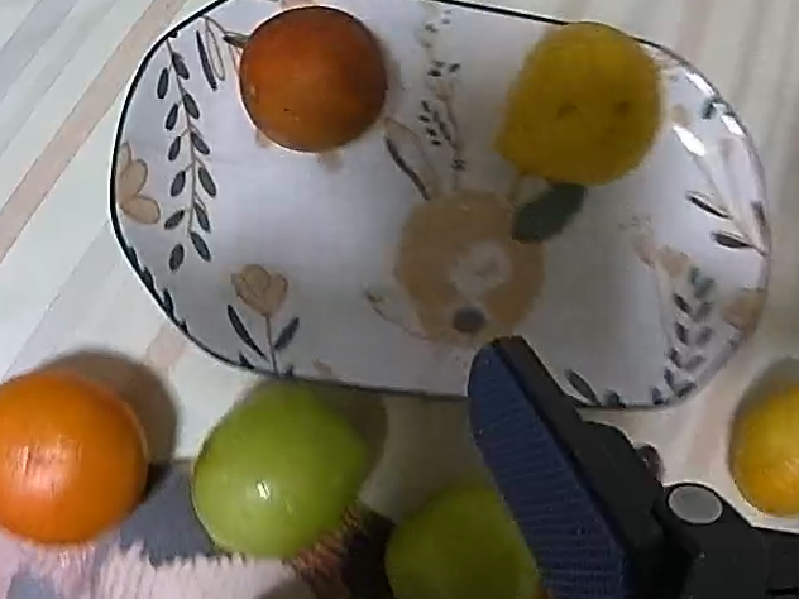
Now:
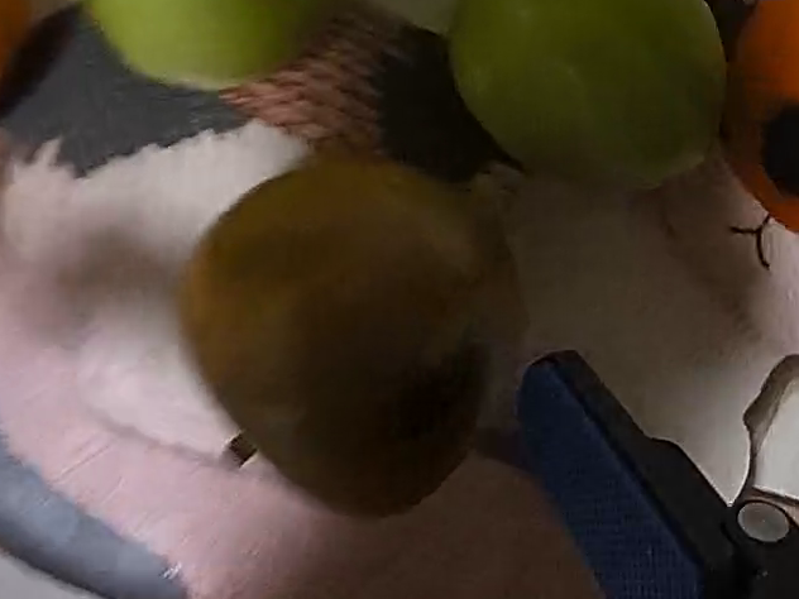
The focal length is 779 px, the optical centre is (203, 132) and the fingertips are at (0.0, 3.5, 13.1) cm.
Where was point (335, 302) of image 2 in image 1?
out of view
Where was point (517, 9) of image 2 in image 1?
[427, 547]
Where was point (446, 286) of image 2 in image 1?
out of view
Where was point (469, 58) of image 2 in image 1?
[395, 558]
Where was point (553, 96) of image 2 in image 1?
[434, 596]
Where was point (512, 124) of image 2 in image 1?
[411, 597]
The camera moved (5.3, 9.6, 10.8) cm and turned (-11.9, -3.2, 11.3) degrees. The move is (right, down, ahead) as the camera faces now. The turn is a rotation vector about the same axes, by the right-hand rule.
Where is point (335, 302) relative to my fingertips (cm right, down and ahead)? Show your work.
Same point in image 1: out of view, so can't triangulate
Depth by eye ≈ 11.1 cm
Right of the camera = (x - centre x) * depth / focal length = (335 - 203) * 11.1 / 779 = 1.9 cm
Down from the camera = (y - centre y) * depth / focal length = (302 - 132) * 11.1 / 779 = 2.4 cm
Offset = (right, down, depth) - fingertips = (1.9, 2.4, 11.1) - (0.0, 3.5, 13.1) = (1.9, -1.1, -2.0) cm
Would closing now pinch that exact spot? maybe
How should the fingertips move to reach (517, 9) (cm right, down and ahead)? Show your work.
Same point in image 1: (427, 547)
Lens distortion: too large to triangulate
Depth by eye ≈ 13.0 cm
Right of the camera ≈ 5.6 cm
Down from the camera ≈ -2.2 cm
Offset = (right, down, depth) - fingertips = (5.6, -2.2, 13.0) - (0.0, 3.5, 13.1) = (5.6, -5.7, -0.1) cm
Would closing now pinch that exact spot? no
